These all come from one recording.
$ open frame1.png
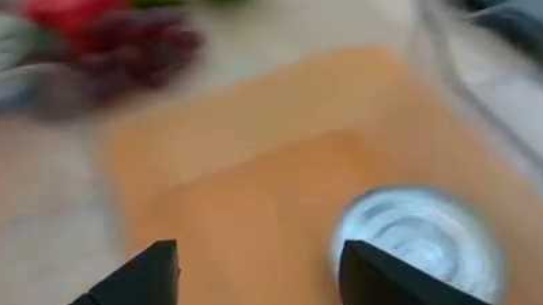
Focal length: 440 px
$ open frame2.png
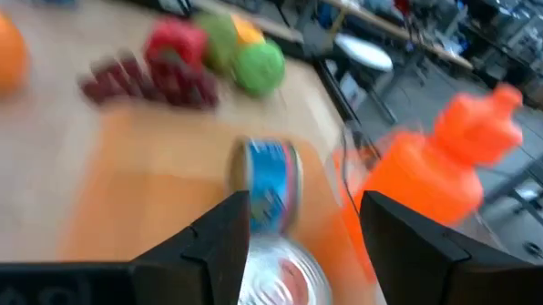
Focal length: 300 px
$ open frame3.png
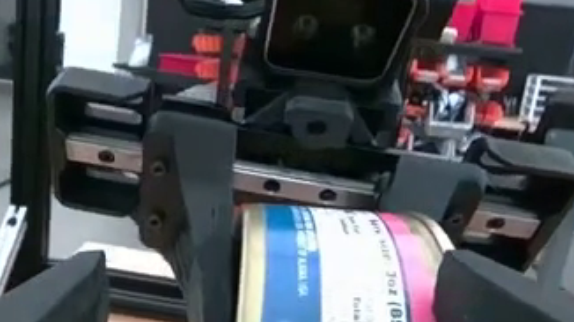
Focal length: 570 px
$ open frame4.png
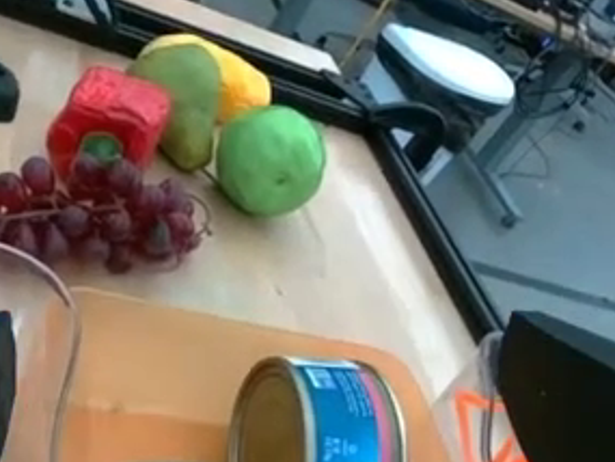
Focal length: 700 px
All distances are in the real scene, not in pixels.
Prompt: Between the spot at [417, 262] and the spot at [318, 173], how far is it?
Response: approx. 143 mm

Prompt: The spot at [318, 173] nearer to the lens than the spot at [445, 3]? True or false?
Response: true

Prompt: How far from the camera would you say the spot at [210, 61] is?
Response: approx. 498 mm

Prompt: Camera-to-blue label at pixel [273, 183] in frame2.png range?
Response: approx. 220 mm

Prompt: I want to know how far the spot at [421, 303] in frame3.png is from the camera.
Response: approx. 116 mm

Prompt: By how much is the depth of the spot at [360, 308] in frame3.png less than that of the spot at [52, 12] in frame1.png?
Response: 211 mm

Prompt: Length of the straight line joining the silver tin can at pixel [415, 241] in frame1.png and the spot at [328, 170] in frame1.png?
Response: approx. 86 mm

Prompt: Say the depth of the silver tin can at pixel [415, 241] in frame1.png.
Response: approx. 236 mm

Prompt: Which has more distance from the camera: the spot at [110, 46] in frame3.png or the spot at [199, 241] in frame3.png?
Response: the spot at [110, 46] in frame3.png

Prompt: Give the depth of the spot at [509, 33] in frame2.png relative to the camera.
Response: approx. 4469 mm

